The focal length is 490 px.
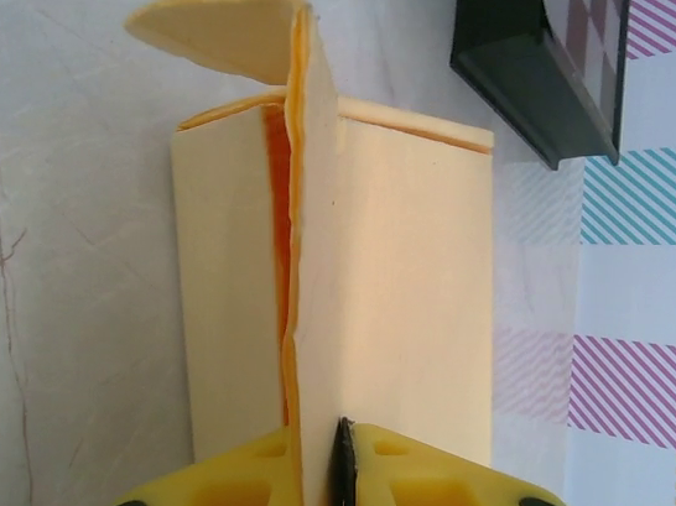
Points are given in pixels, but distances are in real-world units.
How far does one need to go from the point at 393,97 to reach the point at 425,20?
0.155ft

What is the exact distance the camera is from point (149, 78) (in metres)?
0.116

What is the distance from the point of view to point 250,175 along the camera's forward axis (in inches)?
3.77

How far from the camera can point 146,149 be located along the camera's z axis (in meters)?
0.116

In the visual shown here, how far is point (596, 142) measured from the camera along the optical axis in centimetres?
31.8

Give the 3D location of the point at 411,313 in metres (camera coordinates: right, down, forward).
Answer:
(0.018, 0.015, 0.121)

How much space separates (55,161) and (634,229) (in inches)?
18.86

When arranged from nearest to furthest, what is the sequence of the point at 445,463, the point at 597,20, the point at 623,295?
the point at 445,463, the point at 597,20, the point at 623,295

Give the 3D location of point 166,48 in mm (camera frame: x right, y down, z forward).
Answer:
(-41, -49, 116)

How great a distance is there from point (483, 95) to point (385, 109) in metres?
0.177

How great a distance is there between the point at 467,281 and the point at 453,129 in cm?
4.5

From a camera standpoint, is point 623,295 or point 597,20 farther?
point 623,295

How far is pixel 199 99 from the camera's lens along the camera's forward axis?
128 mm

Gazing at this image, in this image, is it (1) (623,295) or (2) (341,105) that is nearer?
(2) (341,105)

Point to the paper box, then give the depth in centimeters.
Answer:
(407, 276), 12.0 centimeters

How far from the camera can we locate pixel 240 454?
7.5 centimetres

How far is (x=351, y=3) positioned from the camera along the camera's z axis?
177 millimetres

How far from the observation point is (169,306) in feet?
0.399
